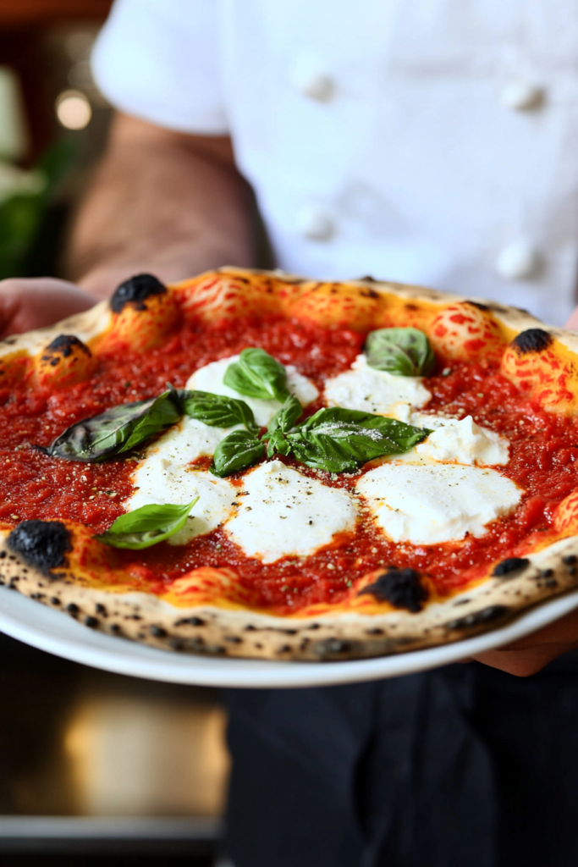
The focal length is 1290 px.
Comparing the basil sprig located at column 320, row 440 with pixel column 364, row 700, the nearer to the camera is the basil sprig located at column 320, row 440.
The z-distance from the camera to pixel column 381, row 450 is 63.5 cm.
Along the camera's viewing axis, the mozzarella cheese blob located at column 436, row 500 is 59.9 cm out.
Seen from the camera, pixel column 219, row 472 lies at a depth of 63.0 cm.
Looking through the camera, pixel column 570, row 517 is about 57.8 cm away.
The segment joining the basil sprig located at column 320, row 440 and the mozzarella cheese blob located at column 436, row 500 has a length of 7.2 cm.
